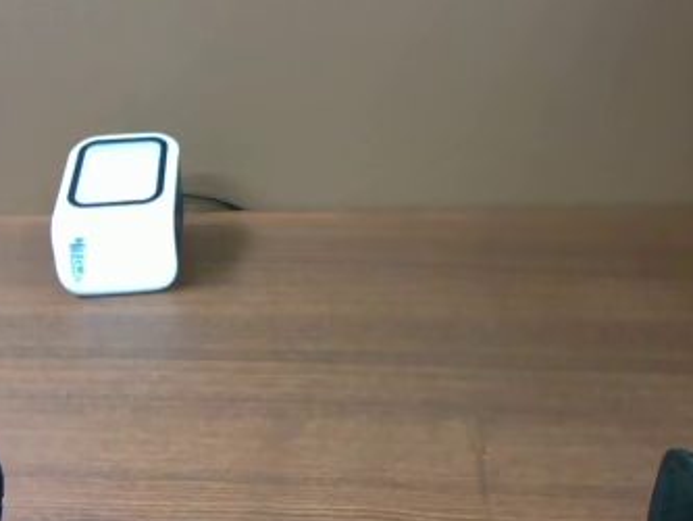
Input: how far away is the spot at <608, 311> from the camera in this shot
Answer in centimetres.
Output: 47.5
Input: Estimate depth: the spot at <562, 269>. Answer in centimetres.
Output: 52.6
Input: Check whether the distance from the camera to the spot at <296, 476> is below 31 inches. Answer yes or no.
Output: Yes.
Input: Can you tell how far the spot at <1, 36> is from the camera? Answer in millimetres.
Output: 565
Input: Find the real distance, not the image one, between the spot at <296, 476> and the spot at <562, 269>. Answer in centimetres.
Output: 28.2
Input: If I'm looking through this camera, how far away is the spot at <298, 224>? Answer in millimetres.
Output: 610
